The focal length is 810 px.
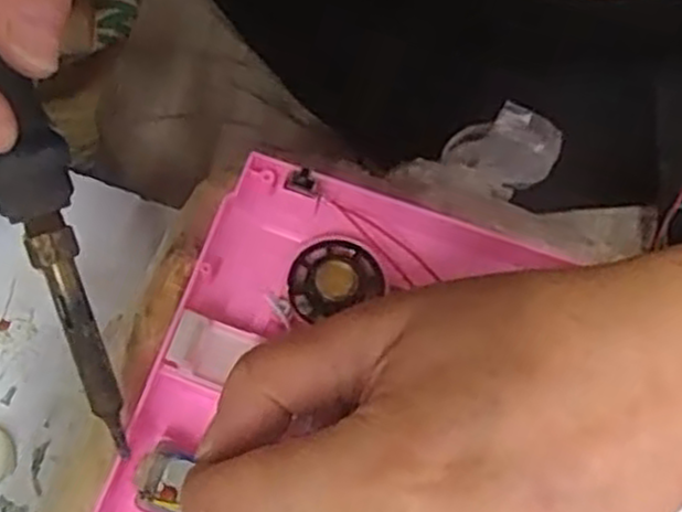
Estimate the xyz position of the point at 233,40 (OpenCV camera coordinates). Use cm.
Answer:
(-5.2, -10.1, 38.5)

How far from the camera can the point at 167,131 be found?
0.37m

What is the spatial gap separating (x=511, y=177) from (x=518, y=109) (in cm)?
2.7

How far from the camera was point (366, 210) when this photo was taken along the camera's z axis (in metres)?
0.26

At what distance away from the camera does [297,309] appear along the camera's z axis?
0.24m

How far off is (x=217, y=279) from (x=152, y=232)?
0.05 metres

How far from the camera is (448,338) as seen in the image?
0.18 metres

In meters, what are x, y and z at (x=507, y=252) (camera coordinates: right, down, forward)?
(0.048, -0.001, 0.262)

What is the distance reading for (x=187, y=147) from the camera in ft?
1.21

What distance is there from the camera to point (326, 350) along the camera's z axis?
19.6cm

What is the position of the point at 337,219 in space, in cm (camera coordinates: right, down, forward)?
(-0.3, -1.1, 25.4)

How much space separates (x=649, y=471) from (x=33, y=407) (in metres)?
0.18

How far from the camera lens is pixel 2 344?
0.27m

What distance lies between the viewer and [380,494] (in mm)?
158

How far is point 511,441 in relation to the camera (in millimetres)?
166
